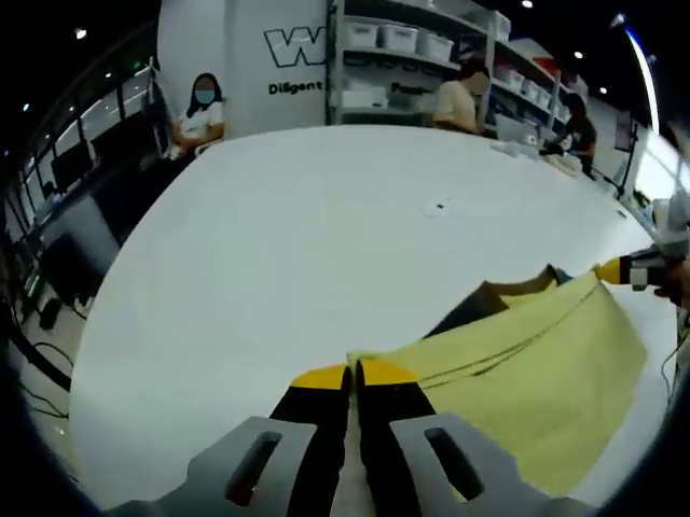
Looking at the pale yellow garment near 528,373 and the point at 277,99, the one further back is the point at 277,99.
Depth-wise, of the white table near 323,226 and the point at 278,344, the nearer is the point at 278,344.
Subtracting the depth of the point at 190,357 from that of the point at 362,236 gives 107 mm.
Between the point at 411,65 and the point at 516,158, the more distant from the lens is the point at 411,65.
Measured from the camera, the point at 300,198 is 295 mm away.
